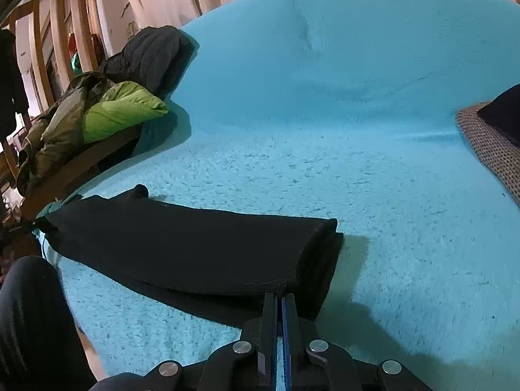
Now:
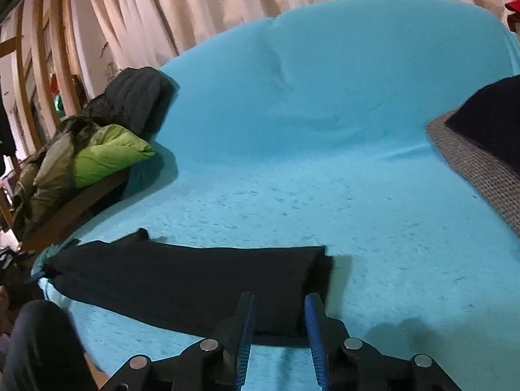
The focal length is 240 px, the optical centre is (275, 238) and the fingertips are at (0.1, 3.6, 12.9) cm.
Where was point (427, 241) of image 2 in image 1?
[450, 233]
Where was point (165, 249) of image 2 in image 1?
[163, 208]
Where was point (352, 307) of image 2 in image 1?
[360, 296]
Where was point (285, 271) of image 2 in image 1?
[288, 245]
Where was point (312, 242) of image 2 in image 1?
[322, 215]
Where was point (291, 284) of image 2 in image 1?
[295, 259]
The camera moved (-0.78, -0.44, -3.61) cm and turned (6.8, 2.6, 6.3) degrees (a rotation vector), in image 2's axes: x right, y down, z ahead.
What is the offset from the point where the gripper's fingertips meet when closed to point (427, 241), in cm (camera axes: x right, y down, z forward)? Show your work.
Same point in image 1: (450, 233)
Lens distortion: too large to triangulate
Depth ≈ 24.1 cm
Right of the camera ≈ 17.8 cm
Down from the camera ≈ 0.4 cm
Offset = (right, down, depth) − fingertips = (17.8, 0.4, 24.1) − (0.1, 3.6, 12.9) = (17.7, -3.2, 11.2) cm
Would the fingertips close on that exact spot? no
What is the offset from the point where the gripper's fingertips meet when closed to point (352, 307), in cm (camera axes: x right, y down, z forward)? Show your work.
Same point in image 1: (360, 296)
Lens distortion: too large to triangulate
Depth ≈ 20.3 cm
Right of the camera ≈ 6.9 cm
Down from the camera ≈ 6.2 cm
Offset = (right, down, depth) − fingertips = (6.9, 6.2, 20.3) − (0.1, 3.6, 12.9) = (6.8, 2.6, 7.4) cm
Would the fingertips close on that exact spot? no
